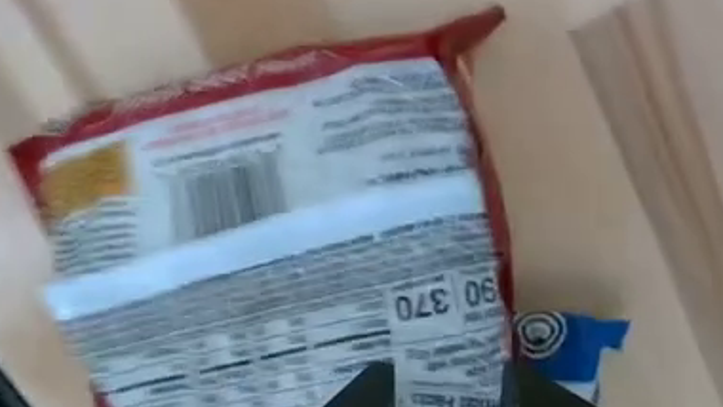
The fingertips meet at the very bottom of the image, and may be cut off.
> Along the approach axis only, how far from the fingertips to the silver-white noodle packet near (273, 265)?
1.7 cm
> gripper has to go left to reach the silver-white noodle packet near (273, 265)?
yes
